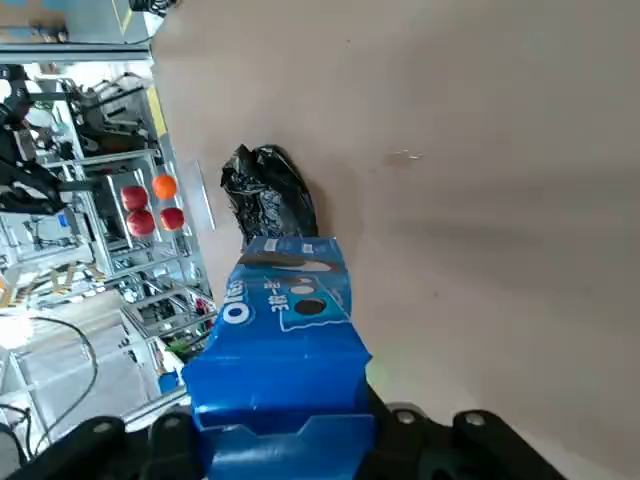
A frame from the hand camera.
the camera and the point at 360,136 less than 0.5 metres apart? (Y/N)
N
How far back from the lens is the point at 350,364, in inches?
approx. 4.7 inches
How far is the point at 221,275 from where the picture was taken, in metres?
approx. 1.314 metres
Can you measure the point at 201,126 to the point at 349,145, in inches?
approx. 24.4 inches
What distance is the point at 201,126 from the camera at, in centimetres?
approx. 108.7 centimetres
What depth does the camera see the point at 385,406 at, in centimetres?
approx. 11.3 centimetres
